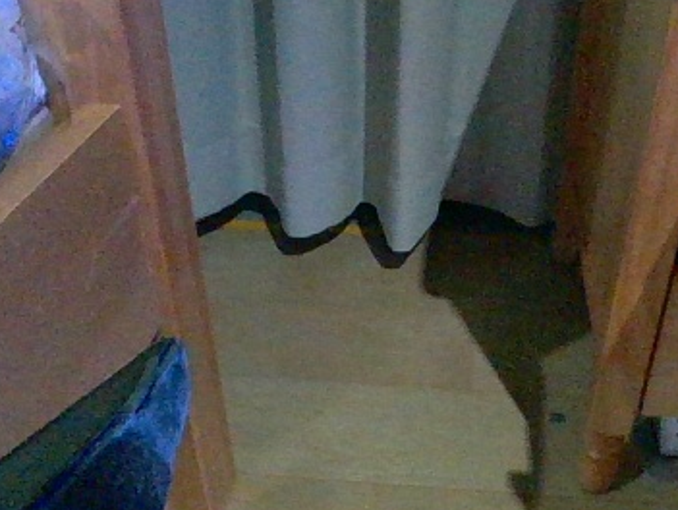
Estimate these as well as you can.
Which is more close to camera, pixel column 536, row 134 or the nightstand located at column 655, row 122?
nightstand located at column 655, row 122
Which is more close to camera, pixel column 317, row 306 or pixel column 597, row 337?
pixel column 597, row 337
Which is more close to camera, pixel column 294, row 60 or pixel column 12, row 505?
pixel column 12, row 505
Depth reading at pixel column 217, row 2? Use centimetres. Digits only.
82.7
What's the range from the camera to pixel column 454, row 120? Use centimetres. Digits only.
92.2
